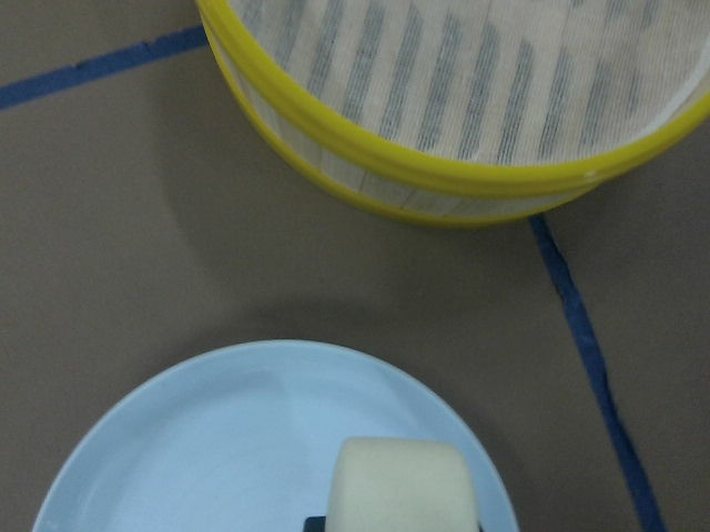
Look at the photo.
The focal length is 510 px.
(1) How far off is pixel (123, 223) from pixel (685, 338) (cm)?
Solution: ~25.0cm
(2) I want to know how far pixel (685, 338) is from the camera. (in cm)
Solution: Looks like 23.0cm.
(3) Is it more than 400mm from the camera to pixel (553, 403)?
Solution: no
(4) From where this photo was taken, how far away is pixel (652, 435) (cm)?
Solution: 22.5cm.
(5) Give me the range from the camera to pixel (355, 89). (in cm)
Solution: About 19.7cm.
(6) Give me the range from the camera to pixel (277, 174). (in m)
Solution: 0.222m from the camera.
